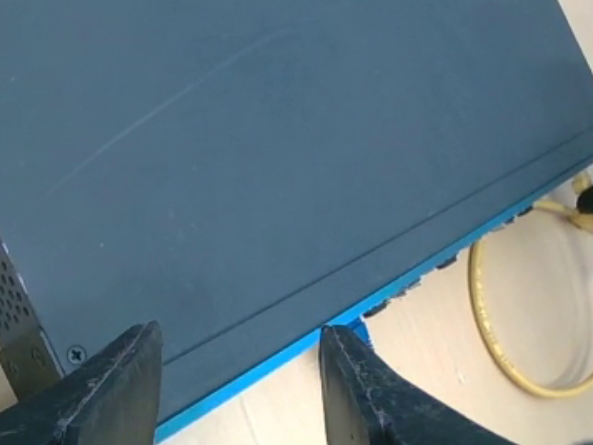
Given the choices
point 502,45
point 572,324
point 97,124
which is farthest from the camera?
point 572,324

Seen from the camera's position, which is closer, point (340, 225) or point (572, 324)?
point (340, 225)

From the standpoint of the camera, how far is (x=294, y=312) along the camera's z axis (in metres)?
0.235

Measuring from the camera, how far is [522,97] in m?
0.400

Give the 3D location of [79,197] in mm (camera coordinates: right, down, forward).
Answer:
(-66, -8, 197)

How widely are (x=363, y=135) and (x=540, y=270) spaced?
202 millimetres

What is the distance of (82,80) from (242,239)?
0.075 m

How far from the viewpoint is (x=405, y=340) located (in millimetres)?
329

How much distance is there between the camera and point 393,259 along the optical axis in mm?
278

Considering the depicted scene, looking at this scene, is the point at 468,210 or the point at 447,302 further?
the point at 447,302

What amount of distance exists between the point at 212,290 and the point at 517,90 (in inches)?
10.29

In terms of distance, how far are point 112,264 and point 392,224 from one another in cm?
13.3

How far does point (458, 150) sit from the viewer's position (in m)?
0.338

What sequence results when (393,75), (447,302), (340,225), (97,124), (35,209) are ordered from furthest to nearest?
(447,302), (393,75), (340,225), (97,124), (35,209)

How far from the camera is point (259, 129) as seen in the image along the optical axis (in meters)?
0.254

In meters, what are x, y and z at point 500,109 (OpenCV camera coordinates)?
(0.115, -0.064, 0.379)

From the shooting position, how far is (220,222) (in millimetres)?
227

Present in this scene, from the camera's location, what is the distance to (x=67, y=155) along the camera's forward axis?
19.9cm

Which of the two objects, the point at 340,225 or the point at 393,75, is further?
the point at 393,75

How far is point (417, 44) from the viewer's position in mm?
345

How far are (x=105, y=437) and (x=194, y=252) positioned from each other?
0.120 meters

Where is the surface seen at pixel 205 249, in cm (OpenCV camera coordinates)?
(-3.1, 0.9, 21.9)

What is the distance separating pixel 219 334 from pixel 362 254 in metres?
0.080
